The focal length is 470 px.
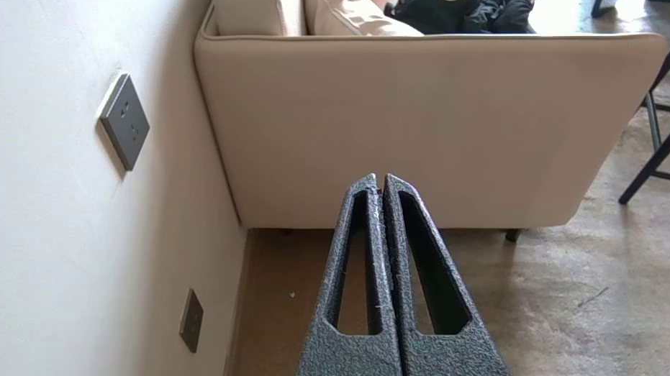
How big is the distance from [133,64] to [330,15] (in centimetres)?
52.2

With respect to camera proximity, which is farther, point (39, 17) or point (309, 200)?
point (309, 200)

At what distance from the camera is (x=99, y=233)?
50.0cm

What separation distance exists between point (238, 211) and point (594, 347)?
0.925 meters

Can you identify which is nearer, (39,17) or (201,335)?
(39,17)

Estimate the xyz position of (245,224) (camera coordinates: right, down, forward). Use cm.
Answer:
(-22.6, 9.4, 118.4)

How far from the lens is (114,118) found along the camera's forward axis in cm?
52.3

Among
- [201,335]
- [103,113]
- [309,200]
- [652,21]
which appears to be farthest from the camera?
[652,21]

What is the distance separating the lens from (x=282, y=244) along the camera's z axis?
1.339m

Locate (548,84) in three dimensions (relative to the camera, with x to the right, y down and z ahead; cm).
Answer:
(38.8, -18.7, 86.5)

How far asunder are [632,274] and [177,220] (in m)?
1.181

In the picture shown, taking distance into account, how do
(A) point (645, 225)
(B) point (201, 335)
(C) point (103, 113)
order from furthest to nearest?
(A) point (645, 225) → (B) point (201, 335) → (C) point (103, 113)

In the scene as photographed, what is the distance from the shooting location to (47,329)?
0.406m

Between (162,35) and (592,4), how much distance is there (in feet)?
7.550

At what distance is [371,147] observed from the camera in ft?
3.216

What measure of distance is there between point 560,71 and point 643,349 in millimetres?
740

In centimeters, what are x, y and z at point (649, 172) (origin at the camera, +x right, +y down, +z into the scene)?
(89.2, -4.2, 132.7)

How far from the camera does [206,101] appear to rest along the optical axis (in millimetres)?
896

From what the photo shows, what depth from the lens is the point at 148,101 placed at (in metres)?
0.643

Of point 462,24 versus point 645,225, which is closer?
point 462,24

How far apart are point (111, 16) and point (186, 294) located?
0.439 metres

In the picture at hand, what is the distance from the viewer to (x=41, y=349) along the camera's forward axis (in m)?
0.395

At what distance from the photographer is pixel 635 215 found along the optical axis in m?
1.386
